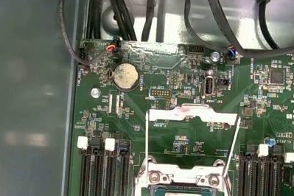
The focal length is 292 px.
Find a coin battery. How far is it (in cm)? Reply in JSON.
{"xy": [126, 76], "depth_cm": 23.0}
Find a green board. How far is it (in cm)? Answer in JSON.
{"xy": [177, 57], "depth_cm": 23.7}
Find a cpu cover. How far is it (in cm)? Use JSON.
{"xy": [192, 114], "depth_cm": 23.2}
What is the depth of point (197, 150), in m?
0.234
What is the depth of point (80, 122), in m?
0.233
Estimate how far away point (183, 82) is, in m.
0.236
